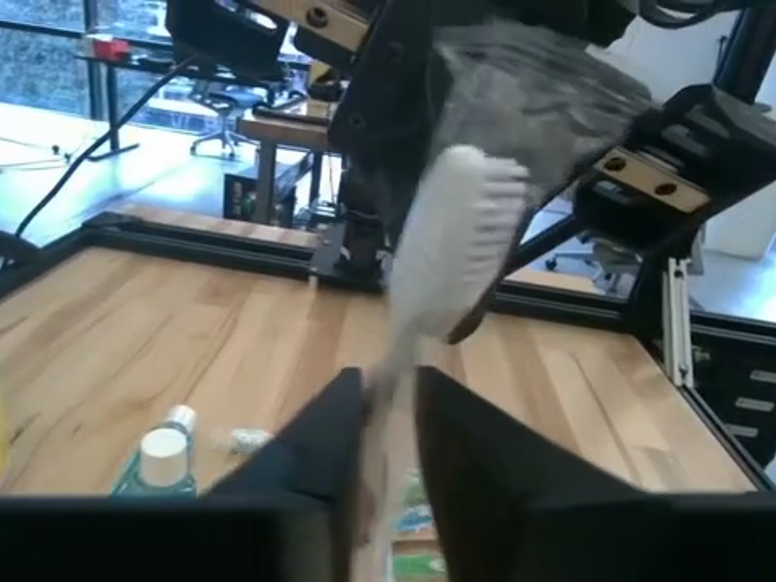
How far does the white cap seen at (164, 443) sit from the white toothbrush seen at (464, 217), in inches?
Approx. 8.5 inches.
